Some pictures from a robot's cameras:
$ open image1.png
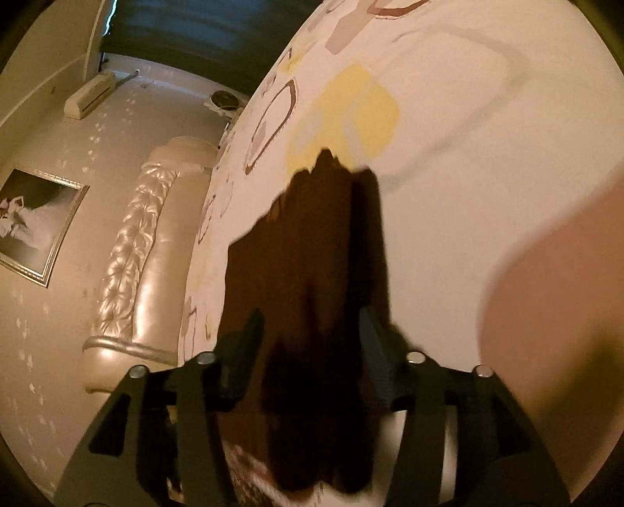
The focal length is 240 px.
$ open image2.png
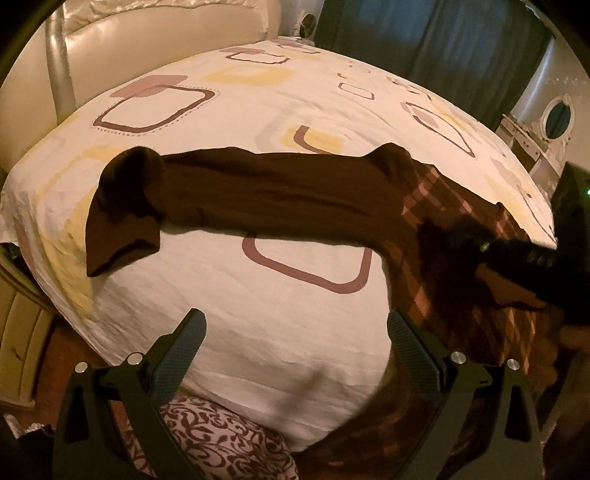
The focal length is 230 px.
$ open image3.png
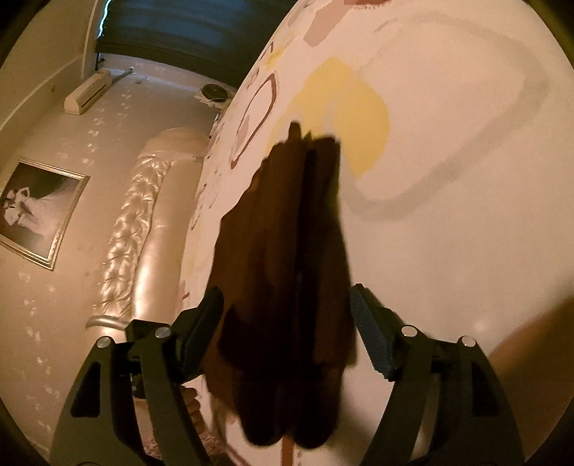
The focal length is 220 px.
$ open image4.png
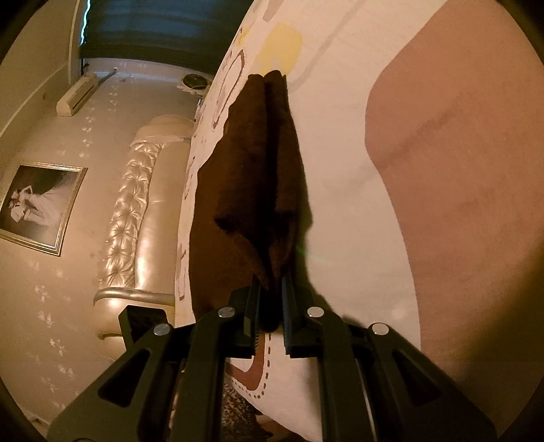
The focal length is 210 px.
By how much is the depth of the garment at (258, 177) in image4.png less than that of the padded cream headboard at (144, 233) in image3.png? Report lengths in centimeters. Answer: 100.3 cm
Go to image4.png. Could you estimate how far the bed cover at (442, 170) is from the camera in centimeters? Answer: 5.3 cm
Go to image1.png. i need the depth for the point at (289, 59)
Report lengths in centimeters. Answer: 67.2 cm
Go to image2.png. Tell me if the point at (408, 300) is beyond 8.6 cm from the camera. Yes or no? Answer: yes
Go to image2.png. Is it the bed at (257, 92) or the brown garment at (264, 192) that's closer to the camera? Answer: the brown garment
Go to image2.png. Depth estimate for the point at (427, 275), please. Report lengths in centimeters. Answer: 18.1 cm
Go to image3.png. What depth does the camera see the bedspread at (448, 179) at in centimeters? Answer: 7.9 cm
